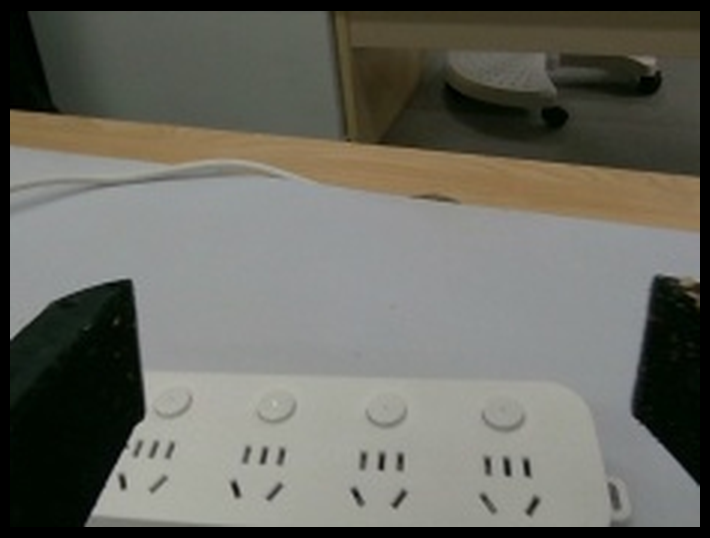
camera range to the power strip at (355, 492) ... 21.7 cm
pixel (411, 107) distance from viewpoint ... 188.1 cm
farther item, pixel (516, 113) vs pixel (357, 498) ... Pixel (516, 113)
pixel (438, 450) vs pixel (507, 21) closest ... Pixel (438, 450)
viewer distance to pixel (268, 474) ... 22.5 cm
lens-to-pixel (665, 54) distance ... 134.3 cm
